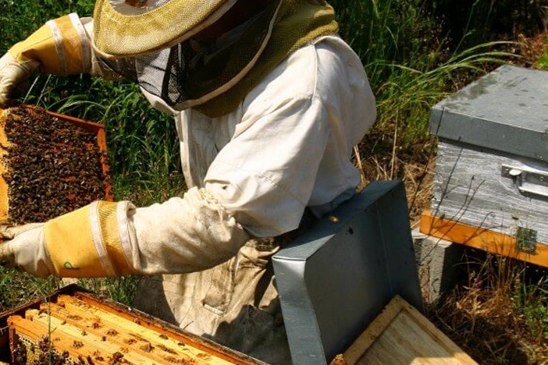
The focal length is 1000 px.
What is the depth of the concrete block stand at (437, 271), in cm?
427.0
